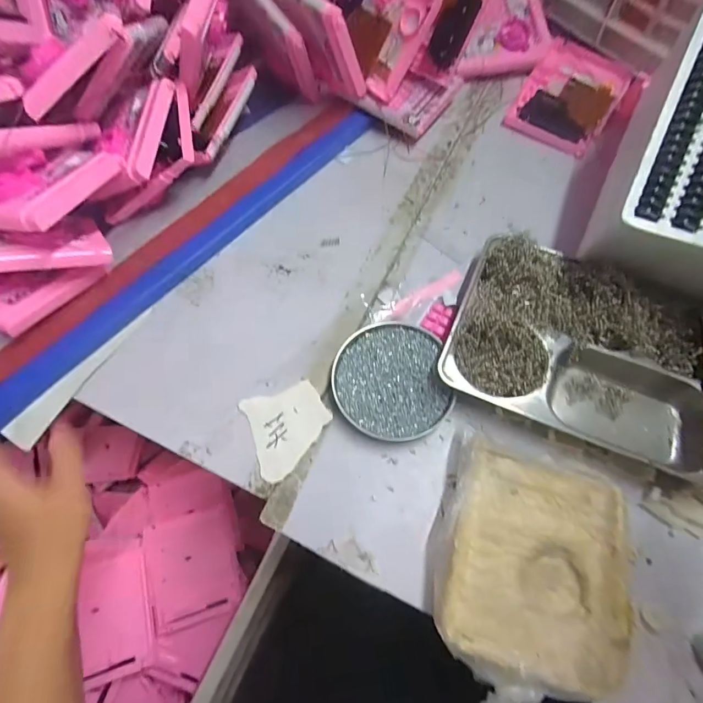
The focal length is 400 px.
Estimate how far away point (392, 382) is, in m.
0.448
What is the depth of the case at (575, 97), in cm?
62.3
